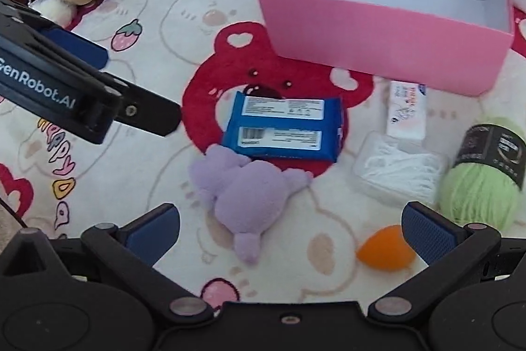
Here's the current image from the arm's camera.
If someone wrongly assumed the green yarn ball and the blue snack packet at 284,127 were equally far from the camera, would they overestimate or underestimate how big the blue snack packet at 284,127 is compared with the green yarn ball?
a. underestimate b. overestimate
a. underestimate
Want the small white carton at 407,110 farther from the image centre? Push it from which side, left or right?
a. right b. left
b. left
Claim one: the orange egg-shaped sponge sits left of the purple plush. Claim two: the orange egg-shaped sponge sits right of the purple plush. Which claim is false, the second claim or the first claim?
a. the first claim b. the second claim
a. the first claim
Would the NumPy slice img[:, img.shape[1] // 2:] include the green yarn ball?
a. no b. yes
b. yes
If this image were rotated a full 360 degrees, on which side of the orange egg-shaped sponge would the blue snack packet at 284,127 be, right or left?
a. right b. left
b. left
